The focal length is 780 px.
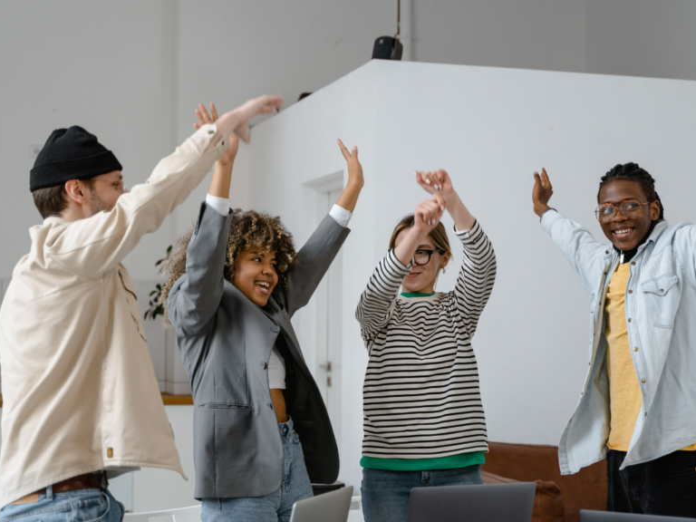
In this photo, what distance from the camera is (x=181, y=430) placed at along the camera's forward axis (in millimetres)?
4327

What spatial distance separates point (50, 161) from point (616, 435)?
155 cm

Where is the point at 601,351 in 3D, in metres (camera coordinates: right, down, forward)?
(0.71, 0.25, 2.17)

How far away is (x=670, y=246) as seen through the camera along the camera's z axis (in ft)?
6.68

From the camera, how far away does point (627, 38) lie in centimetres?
531

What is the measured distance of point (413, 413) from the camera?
7.06ft

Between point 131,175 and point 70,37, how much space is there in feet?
3.04

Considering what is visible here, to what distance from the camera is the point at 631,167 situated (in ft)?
7.18

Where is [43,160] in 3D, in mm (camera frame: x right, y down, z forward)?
(-621, -204, 1630)

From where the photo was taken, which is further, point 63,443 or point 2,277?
point 2,277

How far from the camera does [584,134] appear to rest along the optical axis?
11.6 feet

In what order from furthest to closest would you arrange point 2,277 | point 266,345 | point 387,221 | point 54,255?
1. point 2,277
2. point 387,221
3. point 266,345
4. point 54,255

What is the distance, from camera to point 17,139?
4837mm

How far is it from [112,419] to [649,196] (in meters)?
1.51

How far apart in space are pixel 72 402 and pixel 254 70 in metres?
3.91

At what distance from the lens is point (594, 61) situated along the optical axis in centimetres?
567

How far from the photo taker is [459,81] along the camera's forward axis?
3.48 meters

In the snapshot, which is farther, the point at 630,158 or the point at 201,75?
the point at 201,75

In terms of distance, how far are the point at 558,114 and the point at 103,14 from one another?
306 centimetres

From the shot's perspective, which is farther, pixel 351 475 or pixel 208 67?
pixel 208 67

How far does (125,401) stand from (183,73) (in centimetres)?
378

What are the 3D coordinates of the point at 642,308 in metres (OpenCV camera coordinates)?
(0.77, 0.12, 2.02)

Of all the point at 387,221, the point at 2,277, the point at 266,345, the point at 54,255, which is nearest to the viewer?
the point at 54,255
